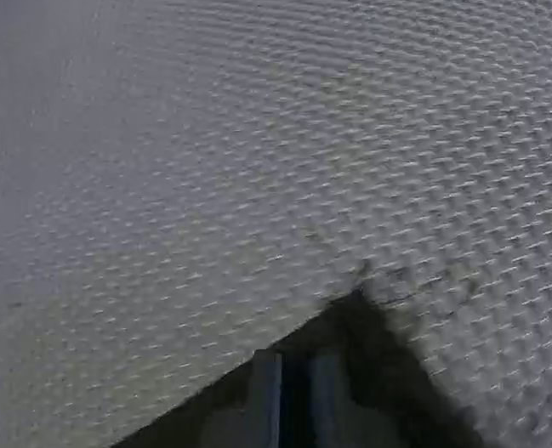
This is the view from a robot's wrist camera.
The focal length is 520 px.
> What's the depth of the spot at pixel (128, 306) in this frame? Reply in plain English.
Measured from the camera, the spot at pixel (128, 306) is 14.1 centimetres away.
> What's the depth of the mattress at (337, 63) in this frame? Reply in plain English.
Measured from the camera, the mattress at (337, 63) is 15.4 centimetres away.
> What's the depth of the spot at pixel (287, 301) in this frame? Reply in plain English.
Measured from the camera, the spot at pixel (287, 301) is 12.6 centimetres away.
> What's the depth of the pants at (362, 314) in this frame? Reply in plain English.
Measured from the camera, the pants at (362, 314) is 11.7 centimetres away.
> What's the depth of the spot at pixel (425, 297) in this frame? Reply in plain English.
Measured from the camera, the spot at pixel (425, 297) is 11.4 centimetres away.
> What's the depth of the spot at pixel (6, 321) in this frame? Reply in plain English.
Measured from the camera, the spot at pixel (6, 321) is 15.5 centimetres away.
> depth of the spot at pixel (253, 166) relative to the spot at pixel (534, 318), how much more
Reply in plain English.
In this image, the spot at pixel (253, 166) is behind the spot at pixel (534, 318) by roughly 4.4 centimetres.
